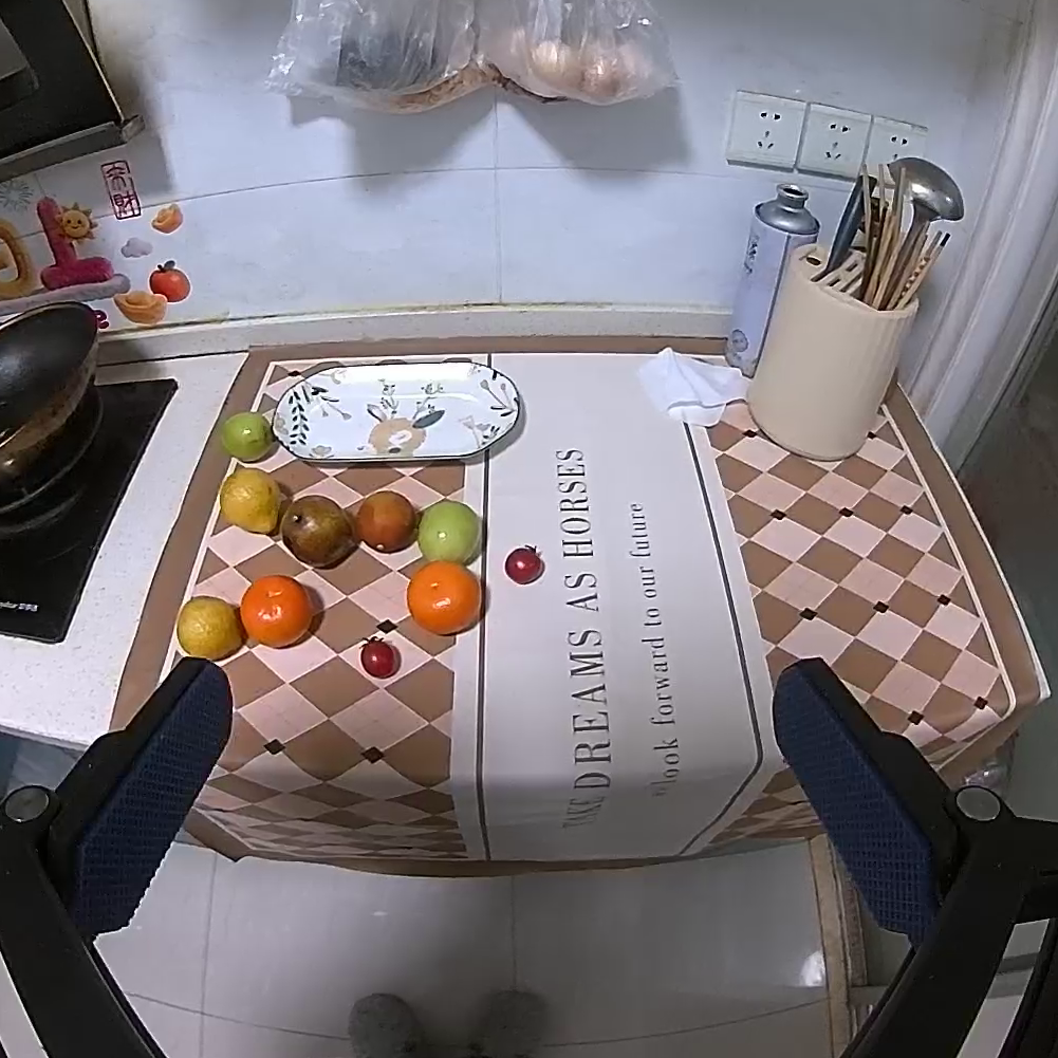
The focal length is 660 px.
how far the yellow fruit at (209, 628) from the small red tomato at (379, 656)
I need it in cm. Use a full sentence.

The 3D distance between the yellow fruit at (209, 628) and the small red tomato at (379, 656) comes to 15.2 centimetres.

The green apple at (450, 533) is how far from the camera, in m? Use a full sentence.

From the lens, the green apple at (450, 533) is about 0.576 metres away.

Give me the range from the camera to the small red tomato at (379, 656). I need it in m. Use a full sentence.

The small red tomato at (379, 656) lies at roughly 0.514 metres from the camera.

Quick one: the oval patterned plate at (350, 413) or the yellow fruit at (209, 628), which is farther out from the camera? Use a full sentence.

Out of the yellow fruit at (209, 628) and the oval patterned plate at (350, 413), the one further from the camera is the oval patterned plate.

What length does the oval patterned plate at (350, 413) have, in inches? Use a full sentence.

The estimated length of the oval patterned plate at (350, 413) is 11.1 inches.

